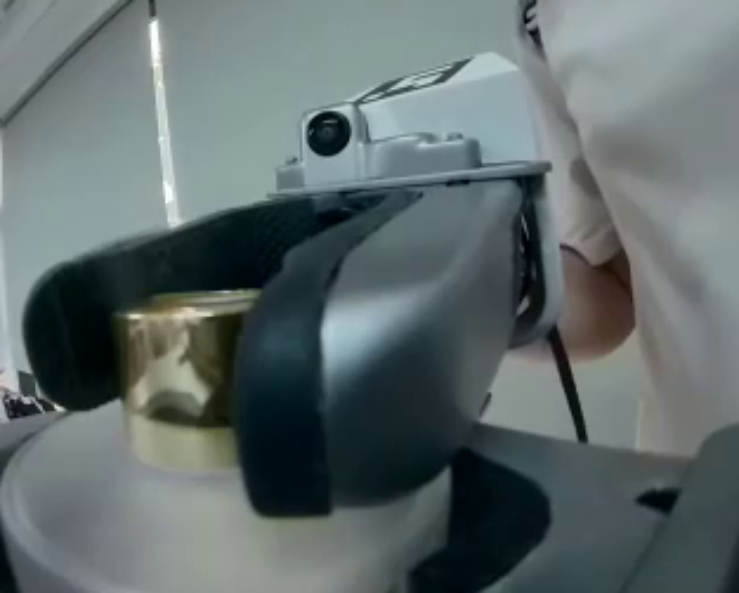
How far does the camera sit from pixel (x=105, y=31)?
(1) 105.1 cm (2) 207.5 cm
(1)
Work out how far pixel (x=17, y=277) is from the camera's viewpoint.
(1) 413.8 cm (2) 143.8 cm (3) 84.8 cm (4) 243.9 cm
(2)
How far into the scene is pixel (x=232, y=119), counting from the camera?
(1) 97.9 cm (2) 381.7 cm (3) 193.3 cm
(1)
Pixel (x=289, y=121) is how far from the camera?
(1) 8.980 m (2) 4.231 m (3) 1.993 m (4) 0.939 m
(4)
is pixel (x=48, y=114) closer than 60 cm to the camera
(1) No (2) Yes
(1)
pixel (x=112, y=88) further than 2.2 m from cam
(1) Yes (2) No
(2)
